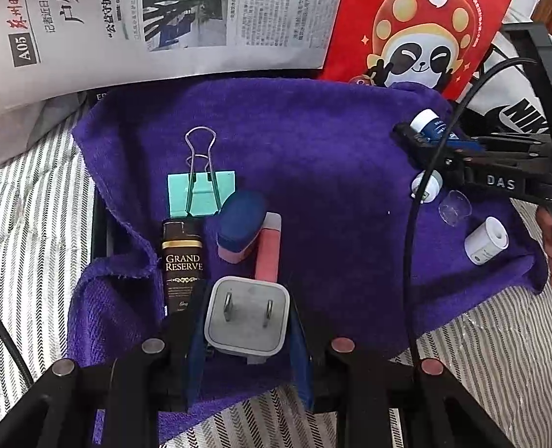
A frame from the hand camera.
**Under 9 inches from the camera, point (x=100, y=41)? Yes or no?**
yes

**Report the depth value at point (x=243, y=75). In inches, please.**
9 inches

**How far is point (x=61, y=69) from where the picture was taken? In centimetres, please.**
11 centimetres

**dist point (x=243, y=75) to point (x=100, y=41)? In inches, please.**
5 inches

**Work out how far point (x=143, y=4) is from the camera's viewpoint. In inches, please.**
6 inches

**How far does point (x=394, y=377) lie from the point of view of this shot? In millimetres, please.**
73 millimetres

